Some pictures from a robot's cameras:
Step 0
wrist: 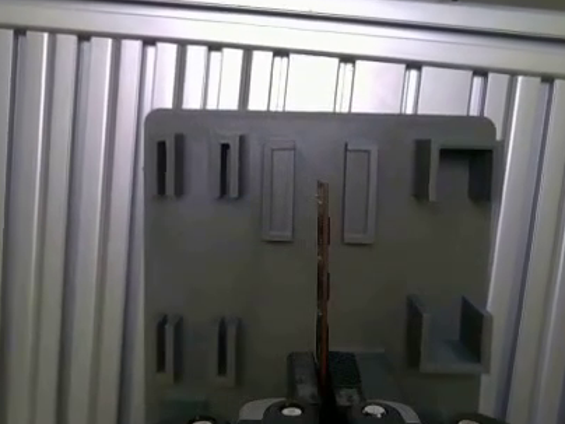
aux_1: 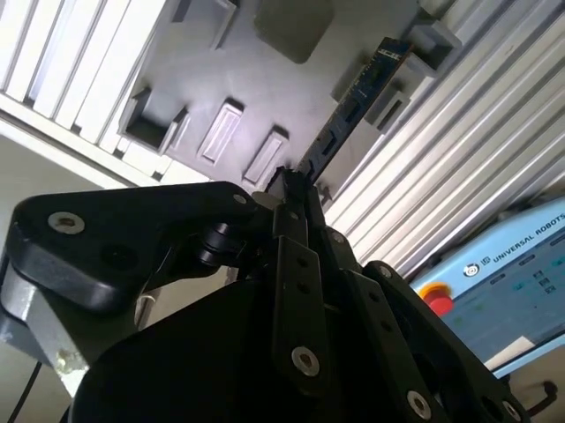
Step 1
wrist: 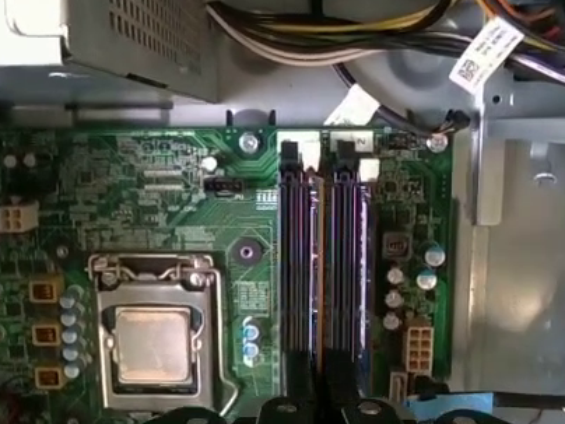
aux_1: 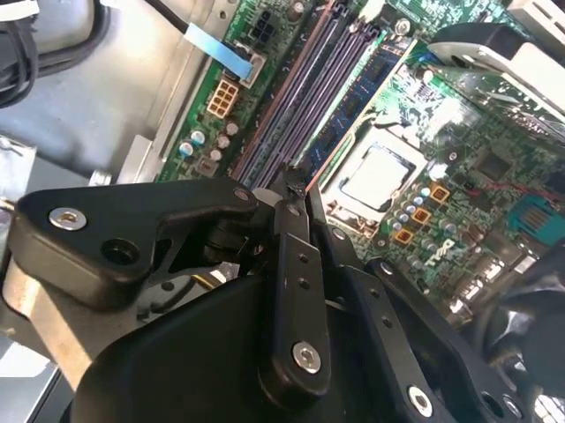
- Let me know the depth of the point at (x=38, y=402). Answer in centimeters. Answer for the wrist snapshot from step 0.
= 35.0
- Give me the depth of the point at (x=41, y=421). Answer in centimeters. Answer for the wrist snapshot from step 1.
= 23.4
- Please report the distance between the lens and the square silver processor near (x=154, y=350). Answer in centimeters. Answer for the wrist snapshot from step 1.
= 22.3
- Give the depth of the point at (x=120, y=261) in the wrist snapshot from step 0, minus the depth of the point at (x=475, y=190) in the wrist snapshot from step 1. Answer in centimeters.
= 11.6
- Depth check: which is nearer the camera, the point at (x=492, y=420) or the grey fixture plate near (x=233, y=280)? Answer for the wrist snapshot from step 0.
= point at (x=492, y=420)
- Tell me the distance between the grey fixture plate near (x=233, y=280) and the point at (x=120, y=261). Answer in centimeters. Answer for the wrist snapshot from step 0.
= 7.2
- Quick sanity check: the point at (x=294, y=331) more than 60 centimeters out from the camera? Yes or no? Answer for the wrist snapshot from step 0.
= no
